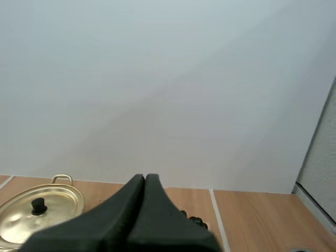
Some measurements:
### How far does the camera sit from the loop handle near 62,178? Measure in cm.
62.4 centimetres

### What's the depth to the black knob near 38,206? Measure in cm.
40.2 centimetres

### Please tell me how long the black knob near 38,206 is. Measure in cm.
3.4 centimetres

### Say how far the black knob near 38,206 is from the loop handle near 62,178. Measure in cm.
23.2 centimetres

